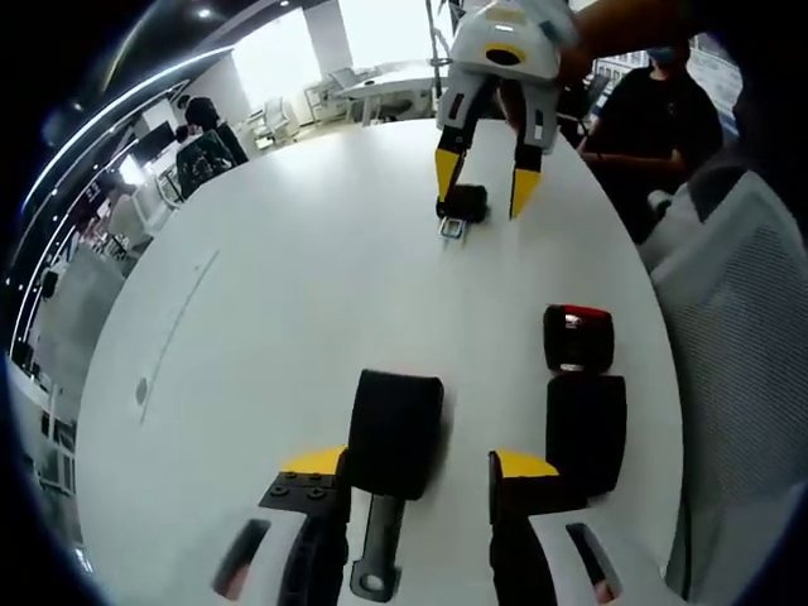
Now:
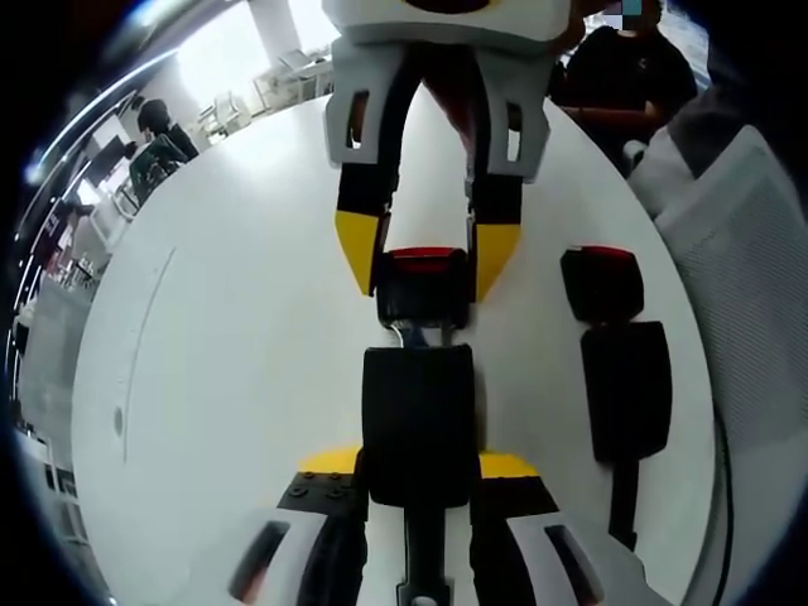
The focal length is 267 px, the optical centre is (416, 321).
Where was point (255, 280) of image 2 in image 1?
[288, 291]
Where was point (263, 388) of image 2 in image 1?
[279, 380]
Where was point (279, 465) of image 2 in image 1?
[280, 443]
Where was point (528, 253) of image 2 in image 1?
[519, 304]
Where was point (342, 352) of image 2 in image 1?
[348, 363]
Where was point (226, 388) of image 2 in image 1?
[248, 374]
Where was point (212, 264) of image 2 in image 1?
[252, 268]
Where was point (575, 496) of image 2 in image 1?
hidden
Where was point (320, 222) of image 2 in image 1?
[349, 252]
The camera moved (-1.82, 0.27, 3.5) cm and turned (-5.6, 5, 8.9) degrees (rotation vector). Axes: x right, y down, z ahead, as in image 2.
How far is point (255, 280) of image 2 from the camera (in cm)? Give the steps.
In image 1: (288, 291)
Lens distortion: too large to triangulate
Depth by eye ≈ 18.7 cm
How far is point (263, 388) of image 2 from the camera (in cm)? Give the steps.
In image 1: (279, 380)
Lens distortion: too large to triangulate
Depth by eye ≈ 15.0 cm
